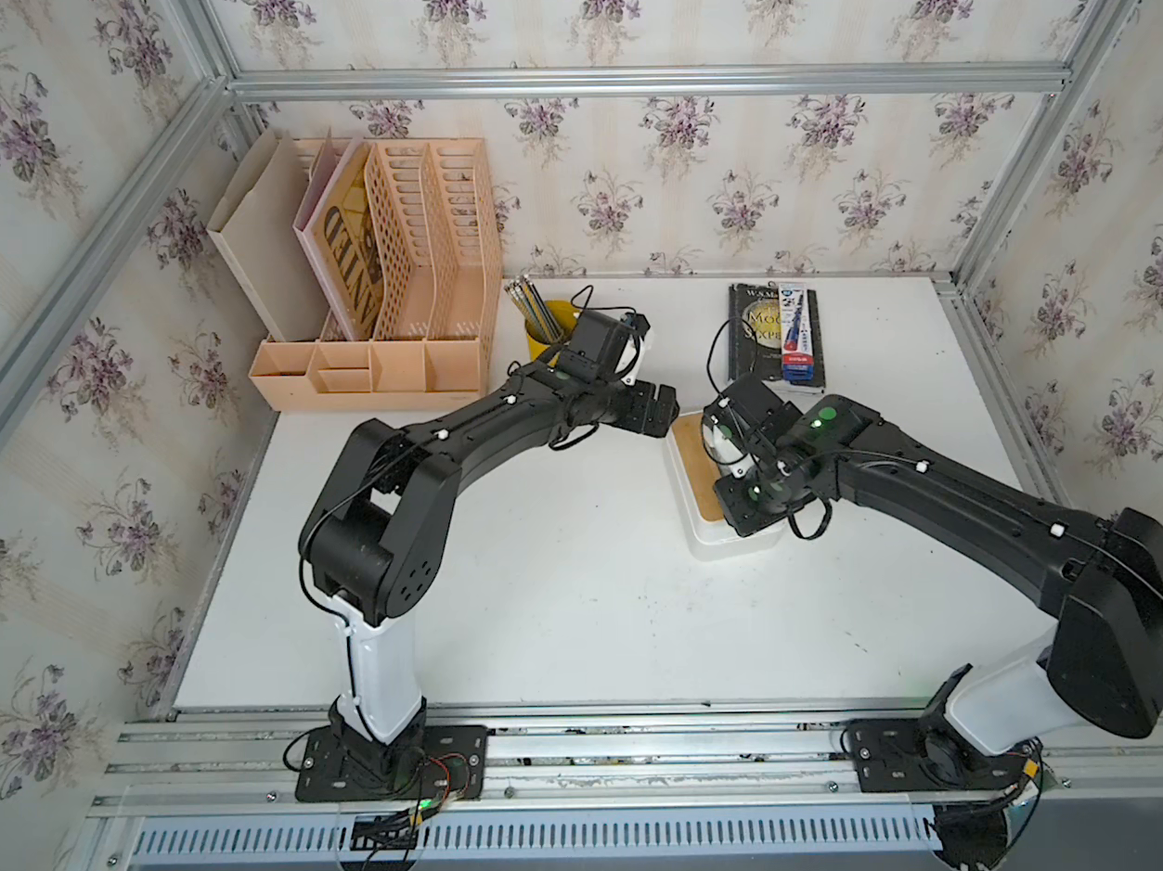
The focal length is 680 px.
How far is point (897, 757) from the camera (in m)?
0.732
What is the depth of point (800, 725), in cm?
78.0
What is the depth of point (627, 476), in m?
0.969
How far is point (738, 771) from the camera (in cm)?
74.5
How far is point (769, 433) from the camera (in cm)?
64.1
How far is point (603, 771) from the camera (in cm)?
75.0
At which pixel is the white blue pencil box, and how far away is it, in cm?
(796, 307), 114.3 cm
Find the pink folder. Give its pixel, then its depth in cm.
(332, 157), 103.7 cm
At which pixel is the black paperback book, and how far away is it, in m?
(755, 339), 1.122 m
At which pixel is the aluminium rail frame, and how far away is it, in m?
(1130, 799), 0.763 m
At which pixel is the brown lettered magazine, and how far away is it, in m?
(344, 219), 0.954 m
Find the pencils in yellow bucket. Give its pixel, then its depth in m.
(531, 306), 0.988 m
